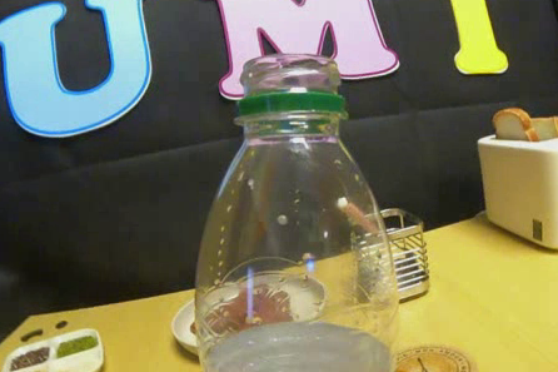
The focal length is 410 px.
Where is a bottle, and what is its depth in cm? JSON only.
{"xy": [295, 293], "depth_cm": 10.1}
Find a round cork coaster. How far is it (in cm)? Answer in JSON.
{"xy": [434, 362], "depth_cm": 34.3}
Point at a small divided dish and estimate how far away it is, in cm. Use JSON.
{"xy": [56, 362], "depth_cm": 39.7}
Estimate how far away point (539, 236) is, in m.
0.524
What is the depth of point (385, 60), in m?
0.731
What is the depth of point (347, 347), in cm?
10.2
